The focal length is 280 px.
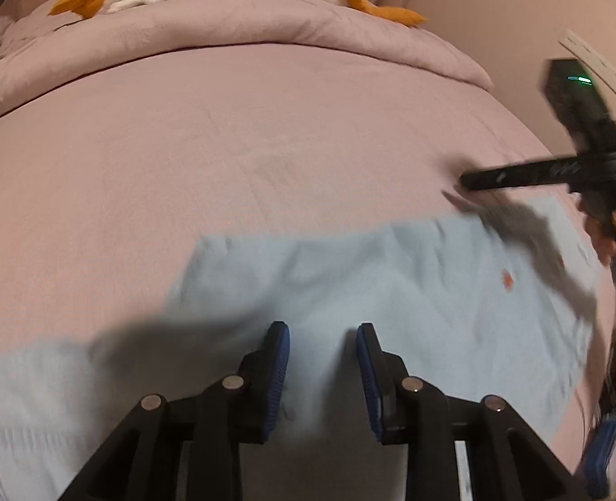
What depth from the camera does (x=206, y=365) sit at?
0.100 meters

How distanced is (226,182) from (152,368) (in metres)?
0.112

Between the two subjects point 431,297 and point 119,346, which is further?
point 431,297

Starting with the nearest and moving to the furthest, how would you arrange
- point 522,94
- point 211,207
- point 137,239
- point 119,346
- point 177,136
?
point 119,346 → point 137,239 → point 211,207 → point 177,136 → point 522,94

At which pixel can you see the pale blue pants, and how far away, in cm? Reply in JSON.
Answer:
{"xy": [370, 292], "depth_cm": 13.6}

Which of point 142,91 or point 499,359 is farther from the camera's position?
point 142,91

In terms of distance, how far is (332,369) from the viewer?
0.111 meters

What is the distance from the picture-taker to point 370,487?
8.1 cm

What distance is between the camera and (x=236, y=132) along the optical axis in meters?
0.190

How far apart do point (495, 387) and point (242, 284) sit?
15.1 cm

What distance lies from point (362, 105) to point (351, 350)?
25.5 cm

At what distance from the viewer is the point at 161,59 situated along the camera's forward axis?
24.7cm

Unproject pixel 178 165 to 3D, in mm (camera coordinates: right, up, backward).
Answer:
(-84, 55, -159)

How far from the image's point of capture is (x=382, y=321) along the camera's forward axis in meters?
0.128

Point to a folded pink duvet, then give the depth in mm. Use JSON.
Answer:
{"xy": [280, 25], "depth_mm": 306}

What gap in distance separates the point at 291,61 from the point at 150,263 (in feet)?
1.031

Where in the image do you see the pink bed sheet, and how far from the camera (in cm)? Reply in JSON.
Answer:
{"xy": [235, 156], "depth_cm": 17.4}

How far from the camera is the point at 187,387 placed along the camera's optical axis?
92mm

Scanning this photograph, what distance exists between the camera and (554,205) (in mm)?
289

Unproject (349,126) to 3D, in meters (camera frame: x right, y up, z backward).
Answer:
(0.036, 0.114, -0.232)
